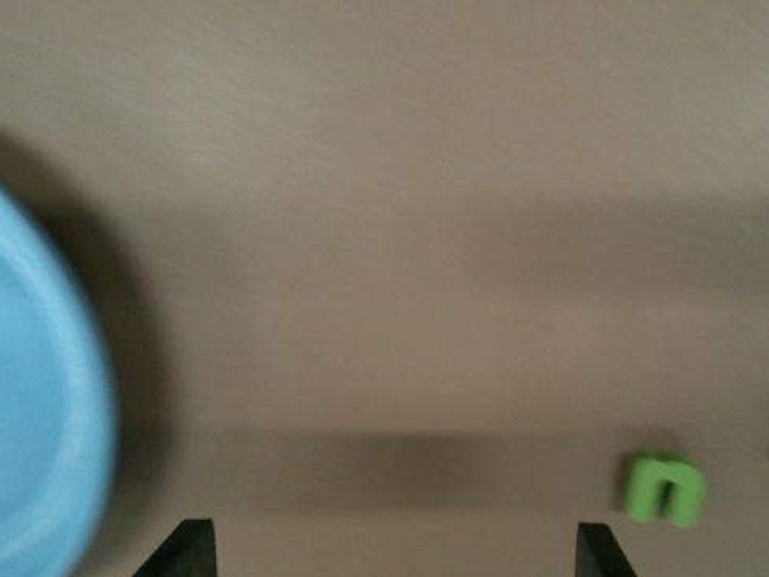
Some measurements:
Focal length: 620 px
To remove the small green letter @ (656, 472) from the shot by discarding one half, right or left, which half goes? Answer in JSON.

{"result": "right"}

Which side edge of the image, left or right, would the small green letter @ (656, 472) reach if pushed sideways along the longest route out? Answer in JSON.

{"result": "left"}

